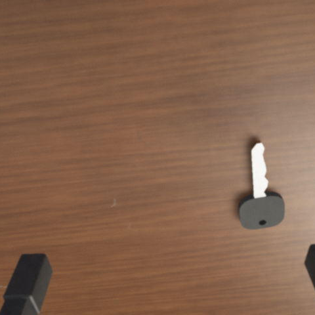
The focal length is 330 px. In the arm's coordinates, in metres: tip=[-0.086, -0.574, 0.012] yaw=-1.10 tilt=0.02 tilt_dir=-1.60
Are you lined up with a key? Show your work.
Key: at (260, 202)
Going straight down, the gripper lands at: (173, 184)
Error right in the image ≈ 0.042 m
Error up in the image ≈ -0.011 m
Image right, in the arm's axes = (cos(yaw), sin(yaw)) = (cos(-1.10), sin(-1.10)) = (0.454, -0.891)
Image up, in the arm's axes = (-sin(yaw), cos(yaw)) = (0.891, 0.454)
Move = error right × image right + error up × image up = 0.042 × (0.454, -0.891) + (-0.011) × (0.891, 0.454) = (0.009, -0.042) m
Target = tip + move = (-0.086, -0.574) + (0.009, -0.042) = (-0.077, -0.616) m
Distance to move = √(0.009² + (-0.042)²) = 0.043 m
Lined up (within 0.02 m)? 0.043 ≥ 0.02, so no
